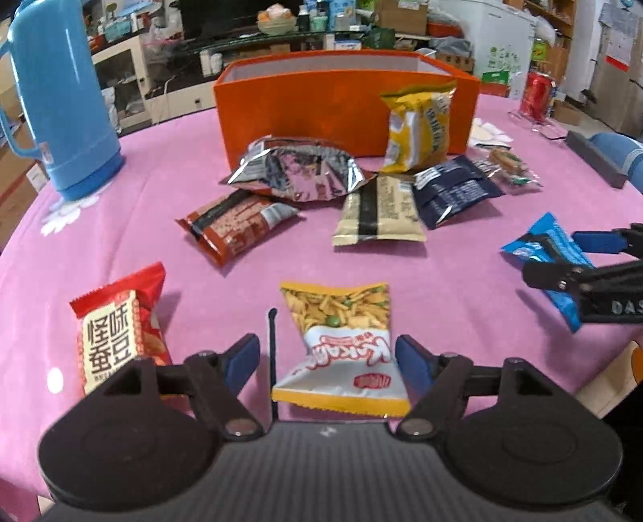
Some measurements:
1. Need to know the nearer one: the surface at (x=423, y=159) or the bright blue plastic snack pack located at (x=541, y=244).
The bright blue plastic snack pack located at (x=541, y=244).
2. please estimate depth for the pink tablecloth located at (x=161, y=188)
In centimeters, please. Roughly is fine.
29 cm.
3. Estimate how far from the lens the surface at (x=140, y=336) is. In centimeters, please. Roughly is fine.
14 cm.
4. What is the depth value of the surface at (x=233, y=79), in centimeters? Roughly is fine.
33 cm.
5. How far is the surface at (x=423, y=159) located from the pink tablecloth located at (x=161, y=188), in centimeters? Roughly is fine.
28 cm.
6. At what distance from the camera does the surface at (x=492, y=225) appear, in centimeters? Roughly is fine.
24 cm.
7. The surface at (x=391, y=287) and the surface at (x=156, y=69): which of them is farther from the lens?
The surface at (x=156, y=69).
